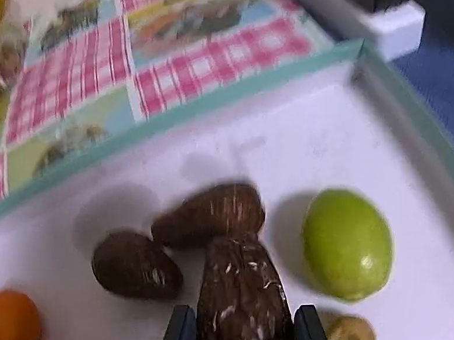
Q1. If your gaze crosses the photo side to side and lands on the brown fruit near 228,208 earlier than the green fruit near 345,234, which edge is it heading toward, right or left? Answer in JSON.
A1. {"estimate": "right"}

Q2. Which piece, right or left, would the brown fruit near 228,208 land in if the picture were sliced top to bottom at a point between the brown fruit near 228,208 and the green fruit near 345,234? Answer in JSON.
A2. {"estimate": "left"}

